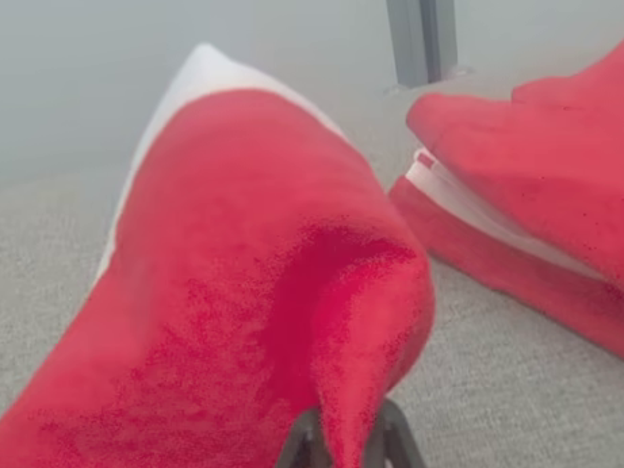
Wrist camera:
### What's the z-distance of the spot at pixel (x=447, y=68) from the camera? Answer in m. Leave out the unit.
0.708

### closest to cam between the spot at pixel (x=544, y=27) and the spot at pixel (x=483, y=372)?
spot at pixel (x=483, y=372)

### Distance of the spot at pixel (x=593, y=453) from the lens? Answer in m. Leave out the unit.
0.203

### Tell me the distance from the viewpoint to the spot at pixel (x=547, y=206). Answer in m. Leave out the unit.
0.223

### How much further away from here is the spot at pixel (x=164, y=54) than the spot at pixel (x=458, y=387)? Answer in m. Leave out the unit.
0.444

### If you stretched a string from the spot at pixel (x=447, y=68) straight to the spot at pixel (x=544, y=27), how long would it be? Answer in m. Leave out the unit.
0.103

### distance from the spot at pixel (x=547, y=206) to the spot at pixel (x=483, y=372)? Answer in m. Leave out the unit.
0.066

